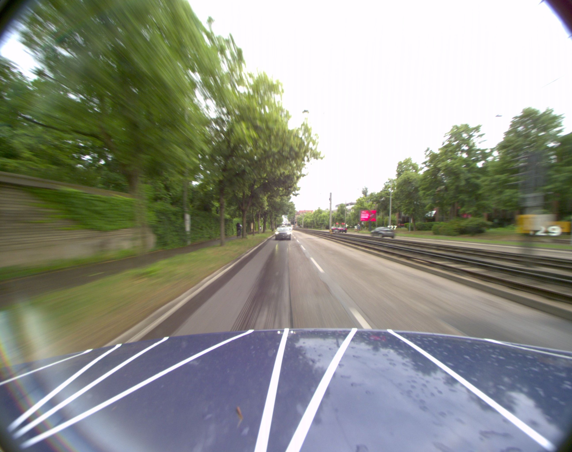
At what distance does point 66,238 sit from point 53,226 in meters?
0.51

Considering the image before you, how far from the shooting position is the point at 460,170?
84.3 feet

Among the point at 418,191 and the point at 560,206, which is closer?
the point at 560,206

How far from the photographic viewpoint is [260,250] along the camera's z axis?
13833 millimetres

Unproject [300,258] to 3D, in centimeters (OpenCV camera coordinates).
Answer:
(66, 148, 1000)

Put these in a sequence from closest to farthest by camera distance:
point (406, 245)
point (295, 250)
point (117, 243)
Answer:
point (117, 243) → point (295, 250) → point (406, 245)

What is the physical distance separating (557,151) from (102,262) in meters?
34.6

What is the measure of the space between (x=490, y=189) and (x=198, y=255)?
1219 inches

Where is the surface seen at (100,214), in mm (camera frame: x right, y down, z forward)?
(-6725, -503, 7250)

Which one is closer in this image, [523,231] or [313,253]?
[523,231]

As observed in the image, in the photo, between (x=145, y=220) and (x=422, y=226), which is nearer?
(x=145, y=220)

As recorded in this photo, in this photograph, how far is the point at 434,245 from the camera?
1486 centimetres

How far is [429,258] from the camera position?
948cm

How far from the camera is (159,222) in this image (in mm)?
10514

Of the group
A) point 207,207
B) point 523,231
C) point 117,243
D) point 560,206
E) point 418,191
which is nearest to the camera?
point 523,231

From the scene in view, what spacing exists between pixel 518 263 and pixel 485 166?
27691mm

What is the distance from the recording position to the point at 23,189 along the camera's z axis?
5.14 meters

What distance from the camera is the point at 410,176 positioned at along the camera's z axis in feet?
114

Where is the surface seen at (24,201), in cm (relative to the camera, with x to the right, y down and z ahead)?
(-686, -69, 525)

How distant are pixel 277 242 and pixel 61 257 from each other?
1450cm

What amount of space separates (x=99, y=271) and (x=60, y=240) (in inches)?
53.2

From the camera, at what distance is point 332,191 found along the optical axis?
35.0 metres

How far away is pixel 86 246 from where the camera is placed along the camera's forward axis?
6891 mm
